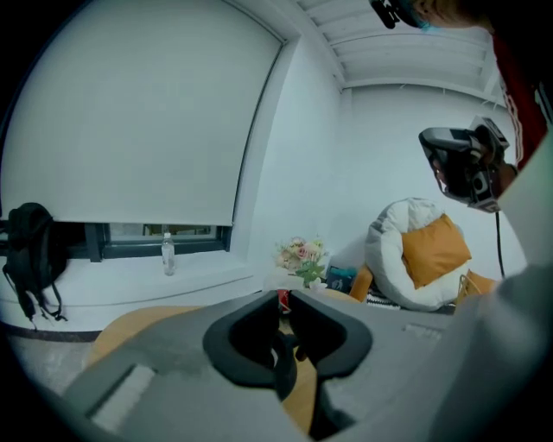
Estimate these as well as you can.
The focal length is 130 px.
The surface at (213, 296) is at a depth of 709 mm.
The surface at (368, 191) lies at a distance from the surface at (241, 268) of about 1441 mm.
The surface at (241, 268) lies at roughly 830 mm from the camera.
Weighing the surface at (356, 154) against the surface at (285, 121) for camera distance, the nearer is the surface at (285, 121).
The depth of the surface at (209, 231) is 1121 mm.
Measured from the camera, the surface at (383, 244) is 677 mm away.
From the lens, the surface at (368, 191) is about 1238 mm away.
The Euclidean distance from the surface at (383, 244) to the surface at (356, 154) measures 1142 mm.
